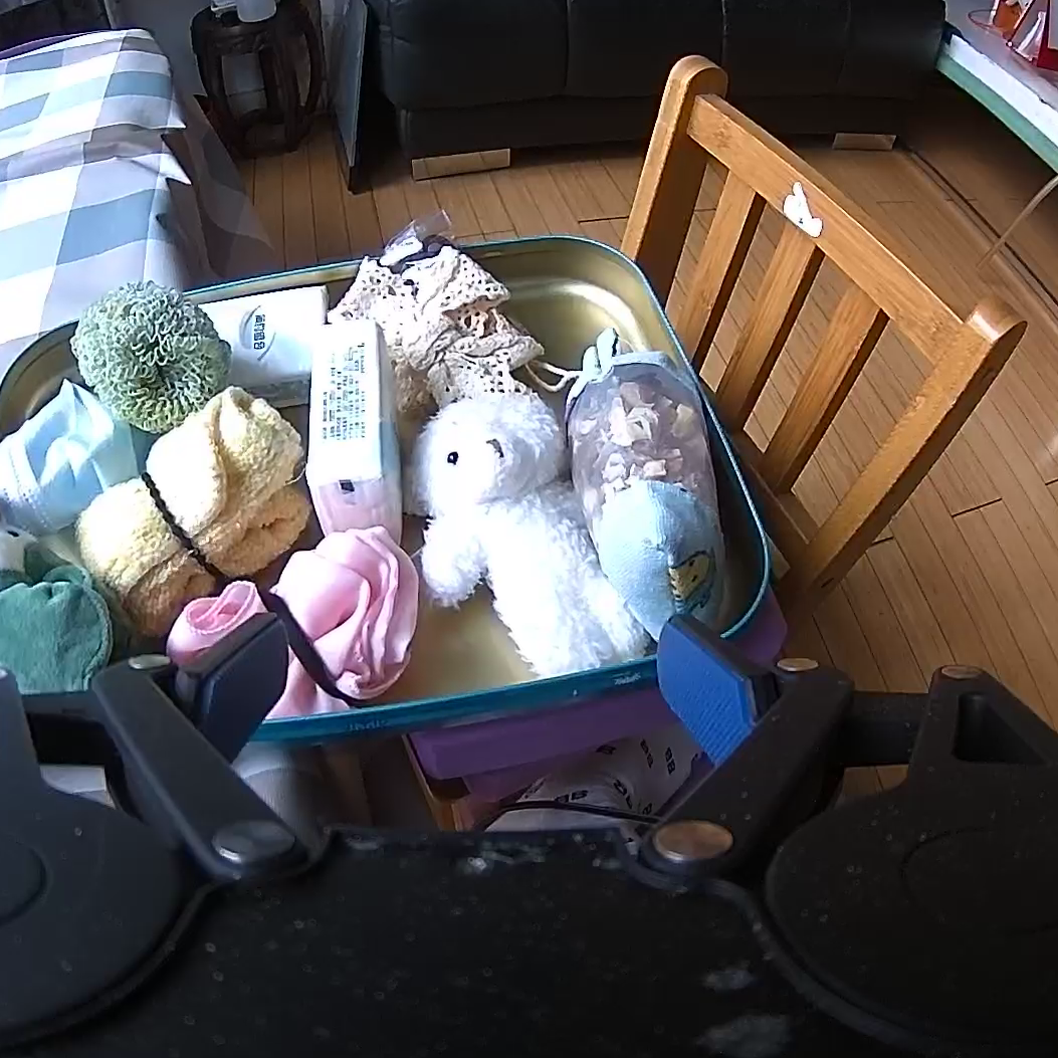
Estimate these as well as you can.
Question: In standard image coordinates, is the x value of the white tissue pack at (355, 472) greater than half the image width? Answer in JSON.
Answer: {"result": "no"}

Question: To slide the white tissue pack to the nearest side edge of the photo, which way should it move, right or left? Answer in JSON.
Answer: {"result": "left"}

